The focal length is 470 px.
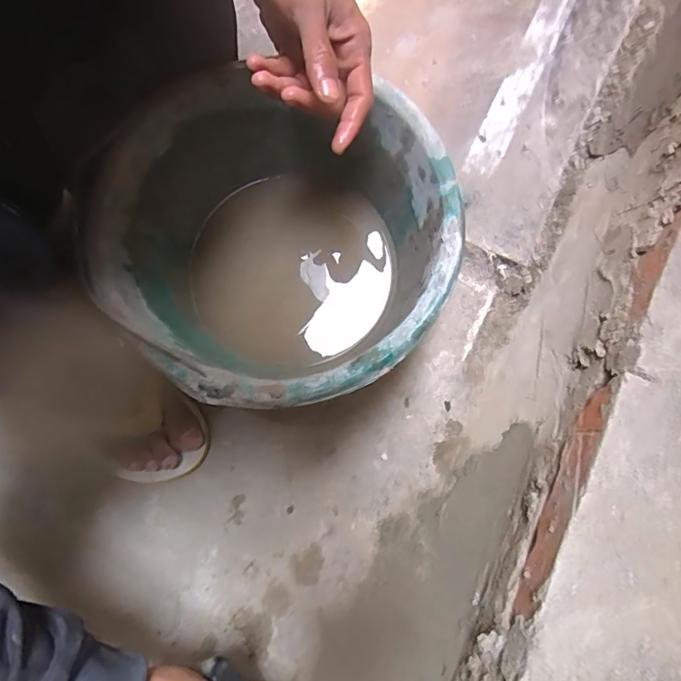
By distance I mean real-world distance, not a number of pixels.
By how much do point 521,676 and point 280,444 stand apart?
264 mm

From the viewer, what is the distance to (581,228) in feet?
1.592

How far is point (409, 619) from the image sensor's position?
390 millimetres

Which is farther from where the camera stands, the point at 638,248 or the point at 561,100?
the point at 561,100

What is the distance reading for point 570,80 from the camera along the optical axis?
538mm

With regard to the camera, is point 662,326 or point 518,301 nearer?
point 662,326

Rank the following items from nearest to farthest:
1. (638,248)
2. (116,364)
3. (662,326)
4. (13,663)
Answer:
1. (13,663)
2. (662,326)
3. (638,248)
4. (116,364)

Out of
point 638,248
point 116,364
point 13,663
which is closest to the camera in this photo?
point 13,663

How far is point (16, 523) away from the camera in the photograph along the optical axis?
0.448 m

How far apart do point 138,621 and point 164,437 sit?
169 millimetres

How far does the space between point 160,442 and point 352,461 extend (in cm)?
18.2

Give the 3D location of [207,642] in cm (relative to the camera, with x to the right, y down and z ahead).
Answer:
(-12.4, 28.0, 43.4)

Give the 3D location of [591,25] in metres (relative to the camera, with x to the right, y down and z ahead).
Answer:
(0.308, -0.388, 0.576)

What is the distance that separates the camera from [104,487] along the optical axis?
18.01 inches

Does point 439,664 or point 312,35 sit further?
point 439,664

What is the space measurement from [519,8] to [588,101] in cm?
13.6

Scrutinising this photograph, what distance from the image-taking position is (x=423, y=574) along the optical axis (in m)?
0.399

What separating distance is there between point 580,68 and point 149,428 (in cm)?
61.5

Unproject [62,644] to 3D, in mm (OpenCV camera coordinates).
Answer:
(-173, 189, 291)

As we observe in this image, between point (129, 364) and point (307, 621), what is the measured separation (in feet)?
0.941

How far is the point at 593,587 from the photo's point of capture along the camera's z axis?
294 millimetres

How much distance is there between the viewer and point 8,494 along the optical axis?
0.456 m

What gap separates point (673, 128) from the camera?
0.408 metres
